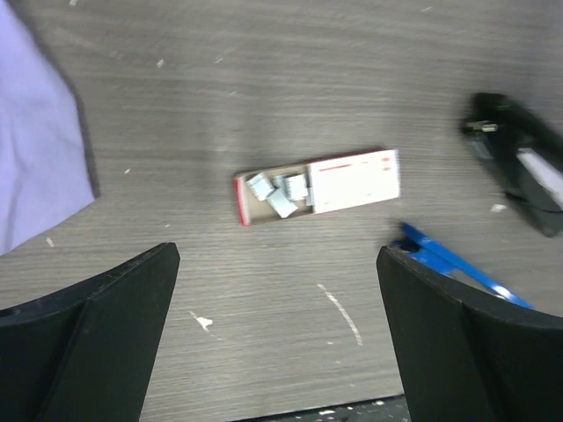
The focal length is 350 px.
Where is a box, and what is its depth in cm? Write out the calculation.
Position in the image: (350, 180)
Edges: (237, 200), (398, 173)
Apparent size = sqrt((398 - 237)**2 + (200 - 173)**2) = 163 px
Real size ~ 12.5 cm
Depth = focal length * real size / apparent size = 350 * 12.5 / 163 = 26.8 cm
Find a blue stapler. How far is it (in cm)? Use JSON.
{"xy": [417, 245], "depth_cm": 28.6}
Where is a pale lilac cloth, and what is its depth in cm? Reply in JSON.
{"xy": [46, 188], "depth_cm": 20.8}
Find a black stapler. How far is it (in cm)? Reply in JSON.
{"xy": [516, 147], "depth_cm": 27.3}
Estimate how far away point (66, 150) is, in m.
0.21
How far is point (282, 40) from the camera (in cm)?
23.4
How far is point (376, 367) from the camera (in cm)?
32.5
